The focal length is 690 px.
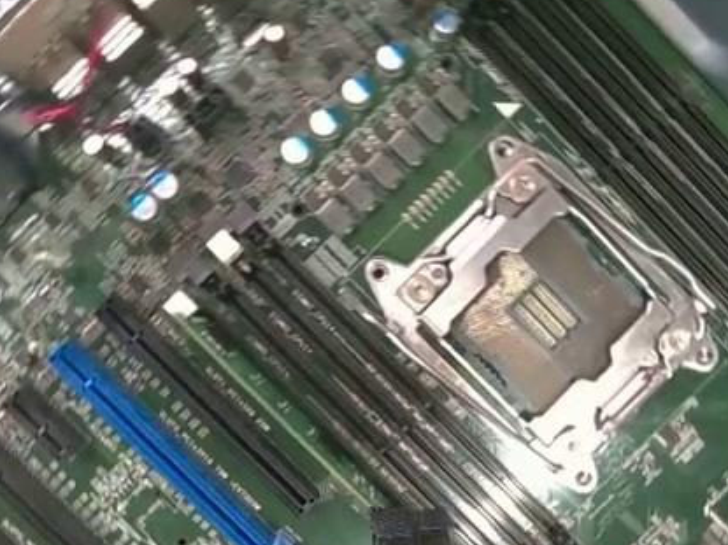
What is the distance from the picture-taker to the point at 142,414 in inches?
8.45

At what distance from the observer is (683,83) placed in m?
0.225

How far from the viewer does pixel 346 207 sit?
0.728 ft

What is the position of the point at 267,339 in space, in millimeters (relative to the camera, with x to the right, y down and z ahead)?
(-30, 21, 219)

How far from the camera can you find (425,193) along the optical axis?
0.736ft

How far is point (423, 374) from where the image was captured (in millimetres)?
221

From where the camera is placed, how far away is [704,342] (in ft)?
0.724

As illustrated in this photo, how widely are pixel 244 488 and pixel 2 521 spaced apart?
0.079 meters

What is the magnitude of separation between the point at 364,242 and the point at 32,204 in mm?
107

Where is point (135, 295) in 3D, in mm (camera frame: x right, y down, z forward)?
(-73, 7, 223)

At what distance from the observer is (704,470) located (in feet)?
0.728

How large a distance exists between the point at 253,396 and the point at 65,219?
0.270 ft

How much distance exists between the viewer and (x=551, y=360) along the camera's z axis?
0.220 metres

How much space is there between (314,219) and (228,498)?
0.093 meters

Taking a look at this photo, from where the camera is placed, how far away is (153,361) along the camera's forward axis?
0.213 m

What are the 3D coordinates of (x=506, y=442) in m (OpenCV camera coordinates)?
(0.046, 0.055, 0.221)

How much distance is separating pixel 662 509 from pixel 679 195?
0.103m

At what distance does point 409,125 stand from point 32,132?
119 mm
